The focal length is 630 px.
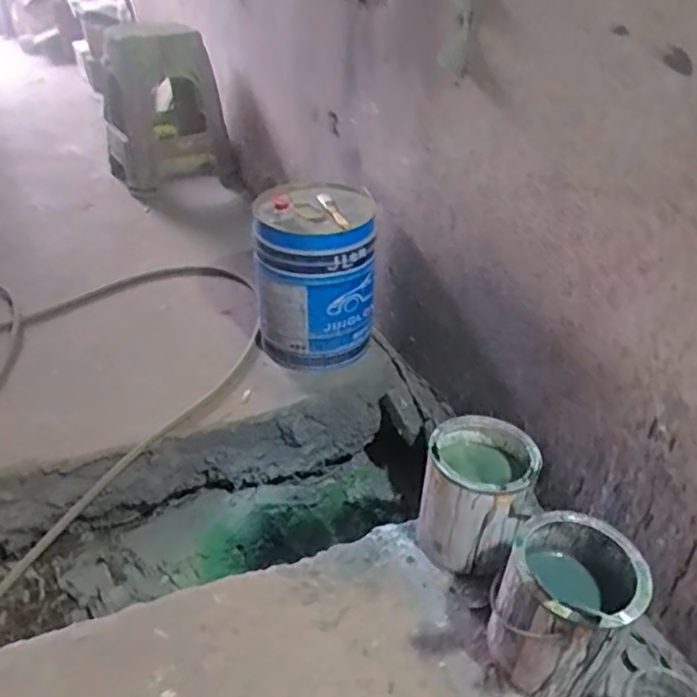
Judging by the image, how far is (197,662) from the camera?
2.869 ft

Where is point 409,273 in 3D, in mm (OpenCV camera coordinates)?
(131, -161, 1357)

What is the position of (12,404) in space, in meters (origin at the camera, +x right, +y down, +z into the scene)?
(-0.669, 0.111, 1.258)

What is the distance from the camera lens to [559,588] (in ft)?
2.936

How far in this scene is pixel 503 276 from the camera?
1.099 m

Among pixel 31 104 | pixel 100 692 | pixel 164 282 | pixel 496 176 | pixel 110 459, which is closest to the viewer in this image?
pixel 100 692

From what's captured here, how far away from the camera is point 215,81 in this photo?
2166mm

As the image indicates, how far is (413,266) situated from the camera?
134.3 cm

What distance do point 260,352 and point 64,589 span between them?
0.629 metres

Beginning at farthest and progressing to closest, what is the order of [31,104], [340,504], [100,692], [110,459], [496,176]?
[31,104] → [340,504] → [110,459] → [496,176] → [100,692]

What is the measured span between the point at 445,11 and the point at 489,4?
3.76 inches

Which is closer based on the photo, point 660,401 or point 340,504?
point 660,401

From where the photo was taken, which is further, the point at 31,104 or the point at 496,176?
the point at 31,104

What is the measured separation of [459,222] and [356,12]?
523 millimetres

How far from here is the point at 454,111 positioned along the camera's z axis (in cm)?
107.6

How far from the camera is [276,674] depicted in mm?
859

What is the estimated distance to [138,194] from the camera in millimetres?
2105

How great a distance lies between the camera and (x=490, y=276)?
44.50 inches

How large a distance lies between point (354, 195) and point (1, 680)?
1.075 metres

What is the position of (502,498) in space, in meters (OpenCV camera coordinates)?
(0.222, 0.216, 0.910)

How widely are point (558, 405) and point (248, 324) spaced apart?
0.897 m

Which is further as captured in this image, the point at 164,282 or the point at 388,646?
the point at 164,282

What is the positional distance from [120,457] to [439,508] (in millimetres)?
637
